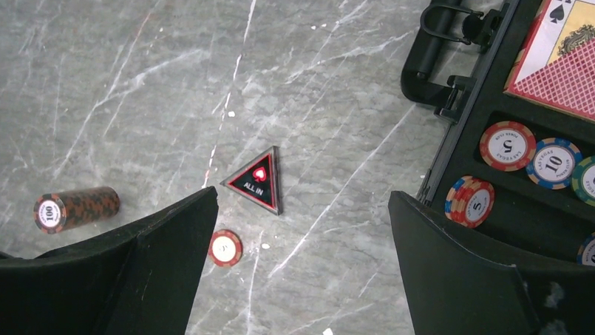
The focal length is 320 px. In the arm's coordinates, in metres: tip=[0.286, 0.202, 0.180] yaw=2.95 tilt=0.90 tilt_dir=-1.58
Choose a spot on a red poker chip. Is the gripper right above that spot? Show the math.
Red poker chip: pixel (224, 250)
Going straight down, the gripper lands at: (349, 176)
Gap right in the image ≈ -0.133 m
Gap up in the image ≈ -0.080 m
Image right, in the arm's axes = (cos(yaw), sin(yaw)) = (cos(2.95), sin(2.95)) = (-0.982, 0.190)
Image up, in the arm's axes = (-sin(yaw), cos(yaw)) = (-0.190, -0.982)
Move = gap right × image right + gap up × image up = -0.133 × (-0.982, 0.190) + (-0.080) × (-0.190, -0.982) = (0.146, 0.053) m
Goal = tip + move = (0.286, 0.202) + (0.146, 0.053) = (0.432, 0.255) m
Distance to move = √(0.146² + 0.053²) = 0.155 m
Lined up (within 0.02 m)? 0.155 ≥ 0.02, so no
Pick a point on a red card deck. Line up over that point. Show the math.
Red card deck: pixel (565, 74)
Going straight down, the gripper lands at: (349, 176)
Gap right in the image ≈ 0.158 m
Gap up in the image ≈ 0.075 m
Image right, in the arm's axes = (cos(yaw), sin(yaw)) = (cos(2.95), sin(2.95)) = (-0.982, 0.190)
Image up, in the arm's axes = (-sin(yaw), cos(yaw)) = (-0.190, -0.982)
Move = gap right × image right + gap up × image up = 0.158 × (-0.982, 0.190) + 0.075 × (-0.190, -0.982) = (-0.169, -0.044) m
Goal = tip + move = (0.286, 0.202) + (-0.169, -0.044) = (0.117, 0.158) m
Distance to move = √((-0.169)² + (-0.044)²) = 0.175 m
Lined up before the move (within 0.02 m)? 0.175 ≥ 0.02, so no
